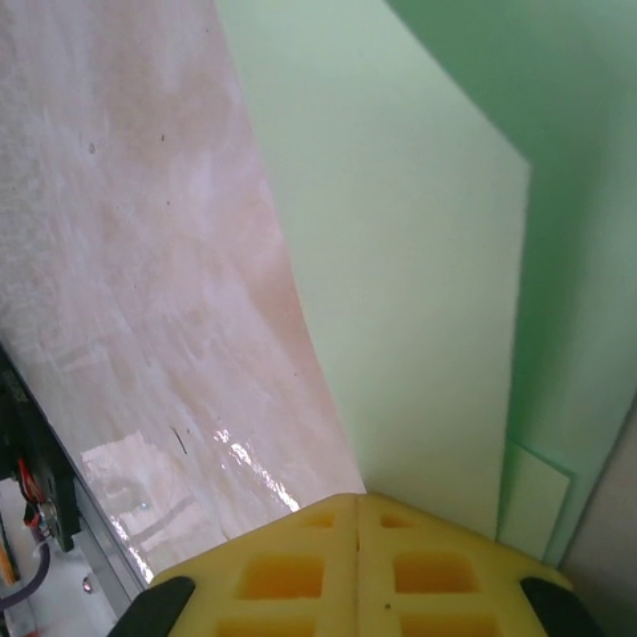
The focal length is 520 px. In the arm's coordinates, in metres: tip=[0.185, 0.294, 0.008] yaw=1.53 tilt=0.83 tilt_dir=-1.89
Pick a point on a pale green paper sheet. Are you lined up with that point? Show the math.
Pale green paper sheet: pixel (398, 186)
Going straight down, the gripper lands at: (367, 518)
Offset right in the picture ≈ 0.011 m
Offset up in the picture ≈ 0.057 m
Picture right, in the arm's axes = (cos(yaw), sin(yaw)) = (cos(1.53), sin(1.53)) = (0.041, 0.999)
Picture up, in the arm's axes = (-sin(yaw), cos(yaw)) = (-0.999, 0.041)
Move = offset right · picture right + offset up · picture up = 0.011 · (0.041, 0.999) + 0.057 · (-0.999, 0.041) = (-0.056, 0.013) m
Goal = tip + move = (0.185, 0.294) + (-0.056, 0.013) = (0.129, 0.307) m
Distance to move = √((-0.056)² + 0.013²) = 0.057 m
Lined up (within 0.02 m)? 0.057 ≥ 0.02, so no
